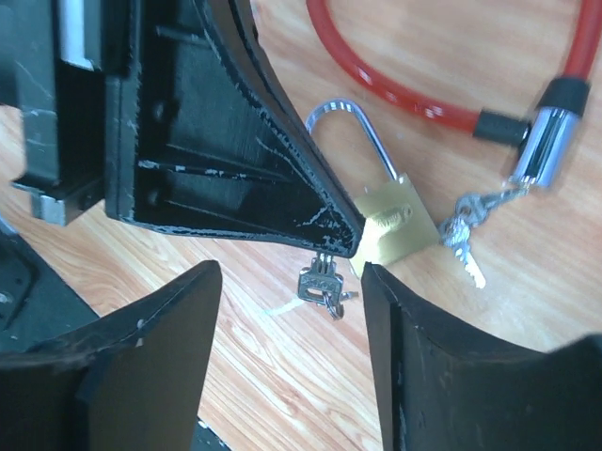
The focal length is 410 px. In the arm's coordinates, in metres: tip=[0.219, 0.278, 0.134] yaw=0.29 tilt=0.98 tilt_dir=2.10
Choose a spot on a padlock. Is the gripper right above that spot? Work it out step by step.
Padlock: pixel (399, 234)
Going straight down, the gripper lands at: (359, 260)
Offset right in the image: about 0.028 m
Offset up in the image: about 0.017 m
Image right, in the arm's axes = (cos(yaw), sin(yaw)) = (cos(0.29), sin(0.29)) = (0.958, 0.286)
Image up, in the arm's axes = (-sin(yaw), cos(yaw)) = (-0.286, 0.958)
Move = offset right * image right + offset up * image up = 0.028 * (0.958, 0.286) + 0.017 * (-0.286, 0.958) = (0.022, 0.024) m
Goal = tip + move = (0.219, 0.278) + (0.022, 0.024) = (0.241, 0.302) m
Distance to move = sqrt(0.022^2 + 0.024^2) = 0.033 m
Lined up (within 0.02 m)? 0.033 >= 0.02, so no
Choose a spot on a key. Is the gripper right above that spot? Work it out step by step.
Key: pixel (477, 204)
Going straight down, the gripper lands at: (359, 260)
Offset right in the image: about 0.073 m
Offset up in the image: about 0.035 m
Image right, in the arm's axes = (cos(yaw), sin(yaw)) = (cos(0.29), sin(0.29)) = (0.958, 0.286)
Image up, in the arm's axes = (-sin(yaw), cos(yaw)) = (-0.286, 0.958)
Move = offset right * image right + offset up * image up = 0.073 * (0.958, 0.286) + 0.035 * (-0.286, 0.958) = (0.060, 0.054) m
Goal = tip + move = (0.219, 0.278) + (0.060, 0.054) = (0.279, 0.332) m
Distance to move = sqrt(0.060^2 + 0.054^2) = 0.081 m
Lined up (within 0.02 m)? 0.081 >= 0.02, so no
